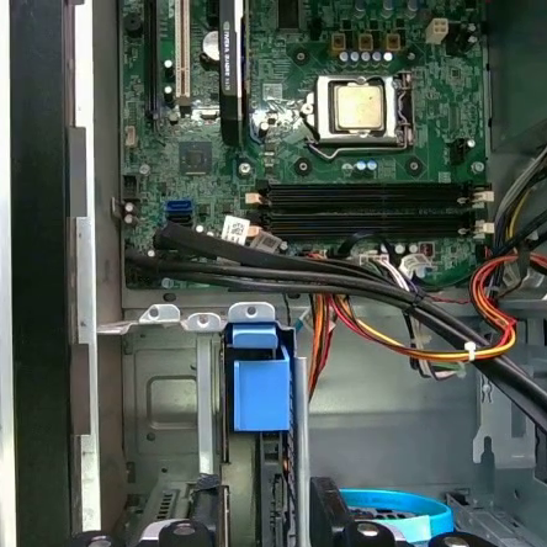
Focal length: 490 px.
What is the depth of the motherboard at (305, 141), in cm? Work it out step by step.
True span ≈ 24.4 cm
Edges: (122, 141), (484, 141)
Span in pixels = 484 − 122 = 362 px
Distance = focal length × true span ÷ span in pixels = 490 × 24.4 ÷ 362 = 33.0 cm
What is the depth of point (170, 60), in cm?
32.0
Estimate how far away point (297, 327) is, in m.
0.276
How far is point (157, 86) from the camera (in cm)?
32.1
